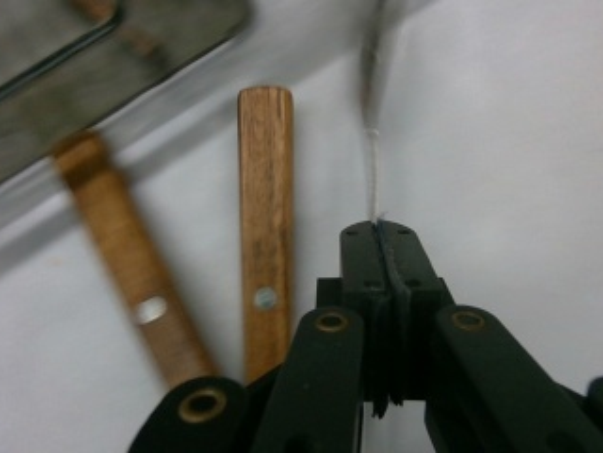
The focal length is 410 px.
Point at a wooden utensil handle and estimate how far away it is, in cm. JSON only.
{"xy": [104, 202], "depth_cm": 11.6}
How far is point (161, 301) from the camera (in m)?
0.110
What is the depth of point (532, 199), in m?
0.127
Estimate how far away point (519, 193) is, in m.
0.127
